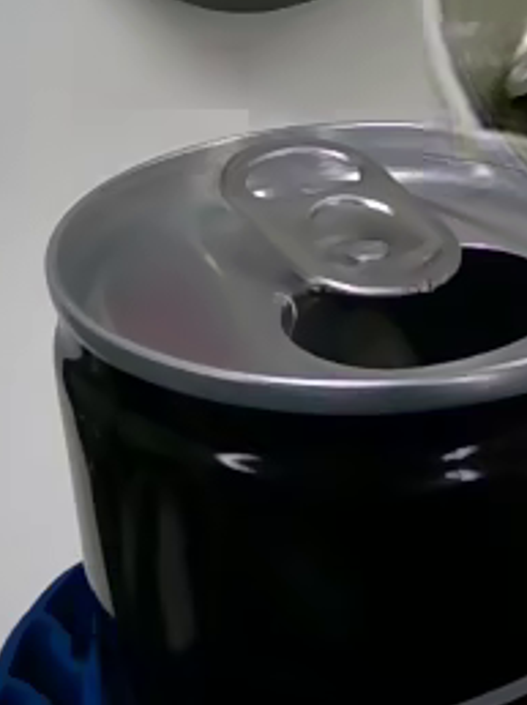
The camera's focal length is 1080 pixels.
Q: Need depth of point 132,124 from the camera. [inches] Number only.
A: 20
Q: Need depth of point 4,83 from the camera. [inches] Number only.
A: 21
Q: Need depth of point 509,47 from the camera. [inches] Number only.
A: 15
